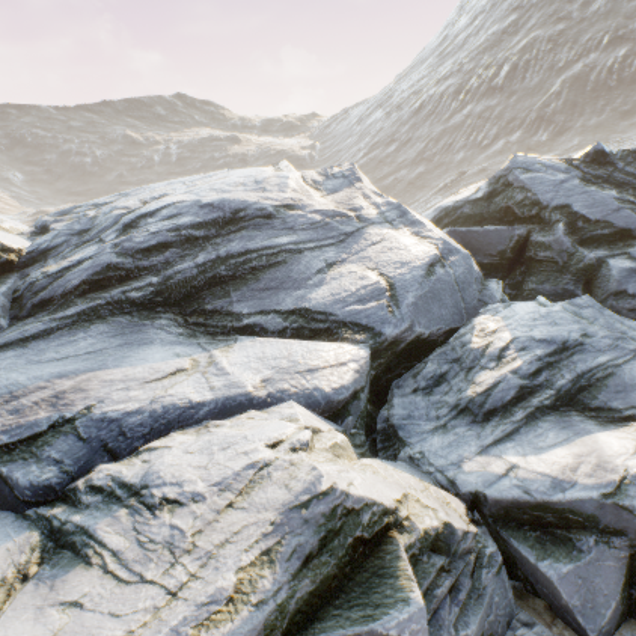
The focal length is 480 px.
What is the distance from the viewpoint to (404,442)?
10.5 metres

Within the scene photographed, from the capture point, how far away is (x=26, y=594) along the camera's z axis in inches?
229

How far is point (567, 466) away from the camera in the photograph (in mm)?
8765

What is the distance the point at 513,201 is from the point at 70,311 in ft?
50.3

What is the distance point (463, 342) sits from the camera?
480 inches

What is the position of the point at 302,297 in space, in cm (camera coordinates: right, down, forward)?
(-44, -57, 1231)

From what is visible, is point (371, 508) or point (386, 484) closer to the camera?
point (371, 508)

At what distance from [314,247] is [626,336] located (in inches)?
310

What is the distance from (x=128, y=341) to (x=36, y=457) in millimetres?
3788

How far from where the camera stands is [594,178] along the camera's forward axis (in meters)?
17.3

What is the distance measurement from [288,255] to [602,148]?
12272 mm

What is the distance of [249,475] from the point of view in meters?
6.38

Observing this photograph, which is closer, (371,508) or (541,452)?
(371,508)

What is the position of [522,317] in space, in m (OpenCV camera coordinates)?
(5.04, -0.09, 12.48)

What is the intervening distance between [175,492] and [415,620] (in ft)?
10.1

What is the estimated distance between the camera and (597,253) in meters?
14.9

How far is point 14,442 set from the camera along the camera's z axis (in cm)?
815

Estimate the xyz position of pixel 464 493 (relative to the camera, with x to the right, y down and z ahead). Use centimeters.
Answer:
(250, 298, 895)

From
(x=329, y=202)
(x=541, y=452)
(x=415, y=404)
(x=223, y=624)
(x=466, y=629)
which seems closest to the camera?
(x=223, y=624)

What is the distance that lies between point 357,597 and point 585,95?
84.7 metres

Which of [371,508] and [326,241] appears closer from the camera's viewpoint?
[371,508]

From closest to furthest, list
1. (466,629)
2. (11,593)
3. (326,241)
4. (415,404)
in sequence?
(11,593), (466,629), (415,404), (326,241)

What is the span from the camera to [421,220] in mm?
14813
